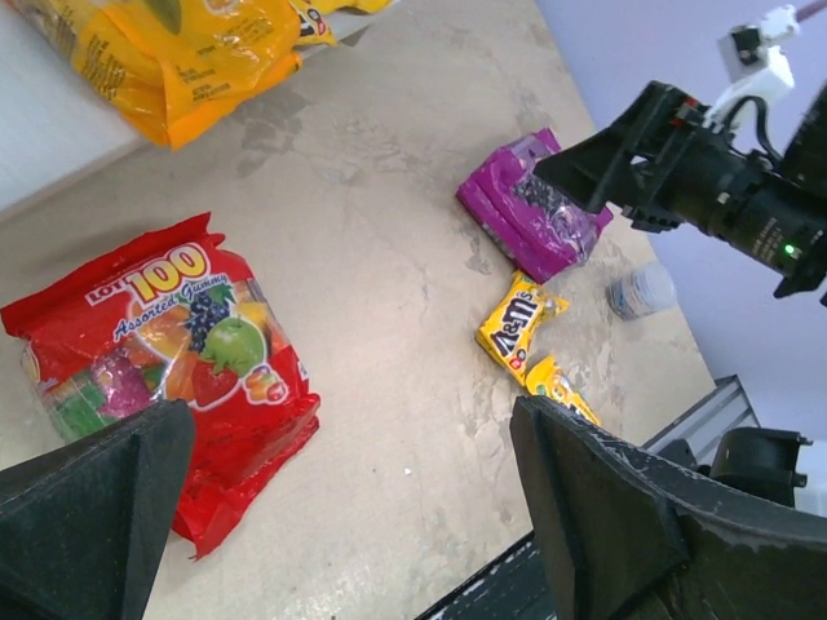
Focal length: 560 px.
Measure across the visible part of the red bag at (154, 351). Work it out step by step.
True size: about 17.7 cm
Edges: (104, 256), (242, 515)
Apparent size = sqrt((242 - 104)^2 + (515 - 256)^2) = 293 px
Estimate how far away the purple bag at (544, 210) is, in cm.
57.2
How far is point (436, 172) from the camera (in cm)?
57.4
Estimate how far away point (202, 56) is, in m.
0.33
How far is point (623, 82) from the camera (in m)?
0.79
